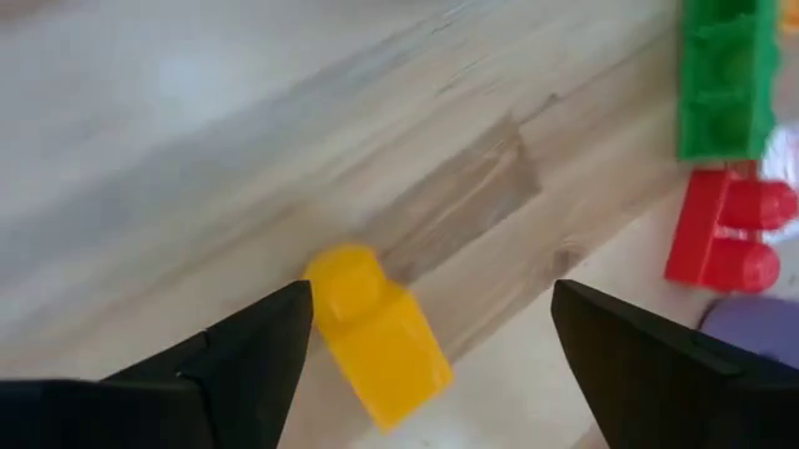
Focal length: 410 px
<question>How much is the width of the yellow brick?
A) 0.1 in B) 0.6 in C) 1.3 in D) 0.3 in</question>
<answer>C) 1.3 in</answer>
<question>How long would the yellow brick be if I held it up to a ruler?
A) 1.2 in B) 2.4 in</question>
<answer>B) 2.4 in</answer>
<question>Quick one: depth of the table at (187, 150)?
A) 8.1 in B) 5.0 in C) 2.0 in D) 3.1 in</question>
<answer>B) 5.0 in</answer>
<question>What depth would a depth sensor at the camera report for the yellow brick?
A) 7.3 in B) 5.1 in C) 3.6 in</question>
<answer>B) 5.1 in</answer>
